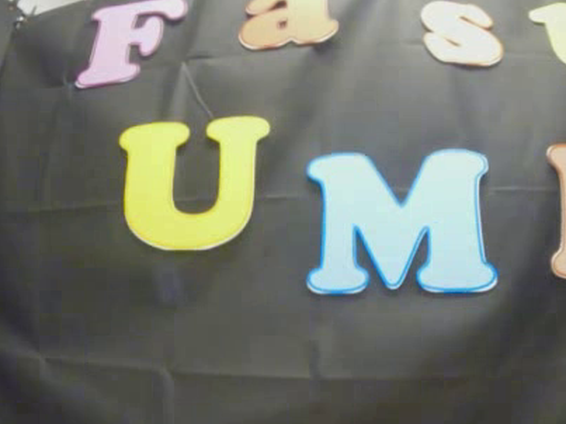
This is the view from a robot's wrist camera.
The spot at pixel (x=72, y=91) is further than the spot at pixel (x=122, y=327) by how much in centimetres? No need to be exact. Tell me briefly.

By about 23 centimetres.

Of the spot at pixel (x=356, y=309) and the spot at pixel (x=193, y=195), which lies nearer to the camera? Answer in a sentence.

I'd say the spot at pixel (x=356, y=309).

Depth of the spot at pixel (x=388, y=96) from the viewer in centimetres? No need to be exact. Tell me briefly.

110 centimetres from the camera.

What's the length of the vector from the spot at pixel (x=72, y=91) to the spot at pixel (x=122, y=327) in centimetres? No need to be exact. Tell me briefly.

Somewhere around 87 centimetres.

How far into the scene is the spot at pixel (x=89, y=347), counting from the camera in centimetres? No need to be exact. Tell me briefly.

Looks like 110 centimetres.

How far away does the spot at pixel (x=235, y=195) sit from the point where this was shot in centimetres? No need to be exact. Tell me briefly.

Maybe 110 centimetres.

